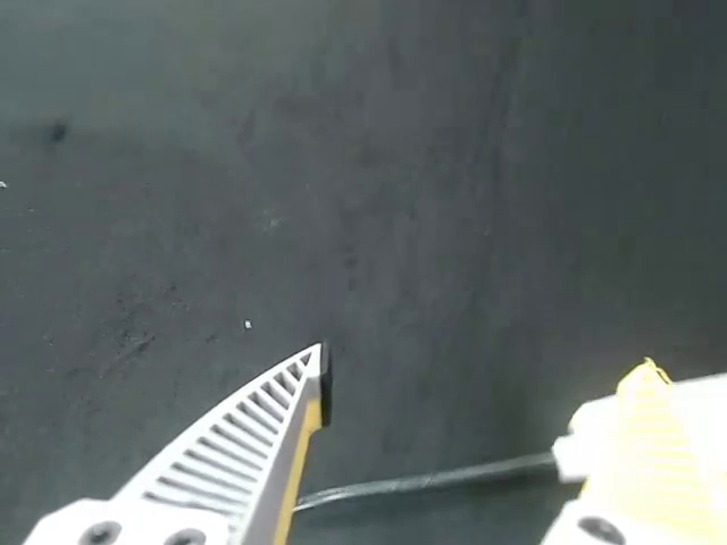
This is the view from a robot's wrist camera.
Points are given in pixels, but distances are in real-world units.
the point at [323, 36] → the point at [569, 173] length: 141 millimetres
the point at [212, 422] → the point at [77, 402] length: 148 millimetres
the point at [458, 124] → the point at [337, 330] length: 105 millimetres
the point at [323, 36] or the point at [212, 422] farther away: the point at [323, 36]
the point at [569, 173] depth value: 206 millimetres
measured depth of the point at [173, 184]: 245 millimetres
estimated depth of the point at [77, 402]: 212 millimetres
the point at [337, 330] depth estimate: 200 millimetres
